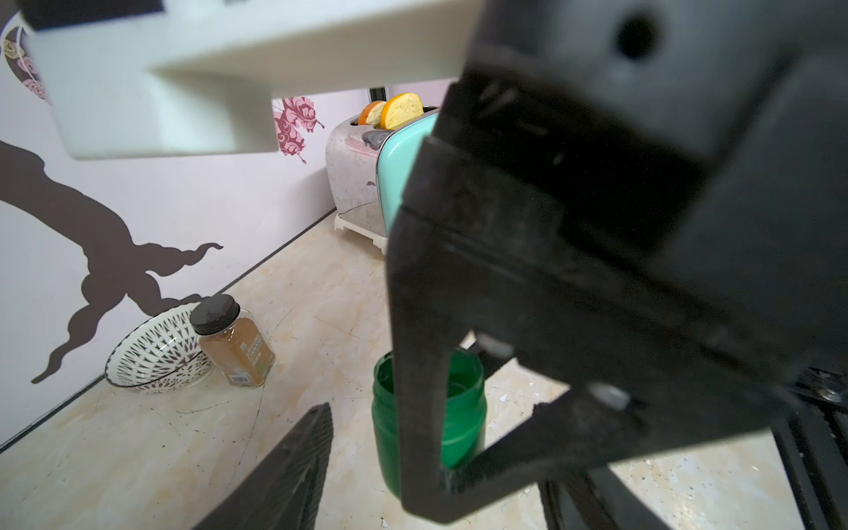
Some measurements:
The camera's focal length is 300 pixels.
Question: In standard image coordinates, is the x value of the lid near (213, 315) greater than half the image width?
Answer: No.

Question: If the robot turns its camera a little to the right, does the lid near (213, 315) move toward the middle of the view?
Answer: No.

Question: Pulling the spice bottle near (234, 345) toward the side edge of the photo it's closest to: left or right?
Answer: Left.

